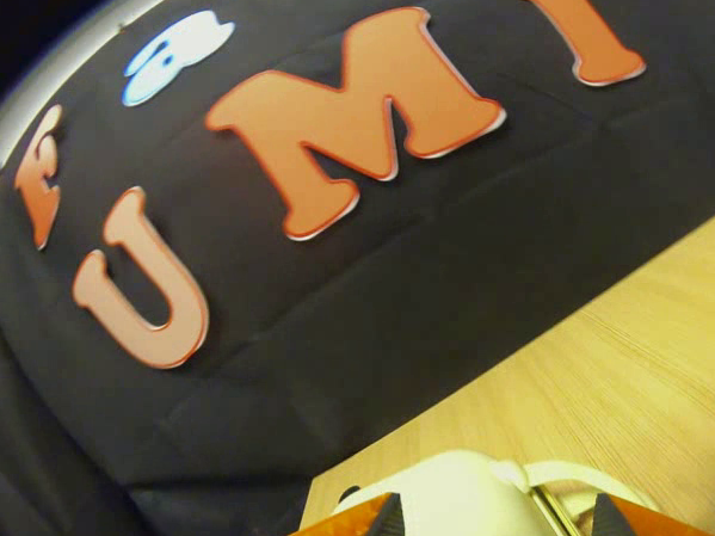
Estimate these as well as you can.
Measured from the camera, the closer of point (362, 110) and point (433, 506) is point (433, 506).
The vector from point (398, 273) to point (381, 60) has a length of 388 millimetres.
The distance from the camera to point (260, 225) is 584 millimetres.
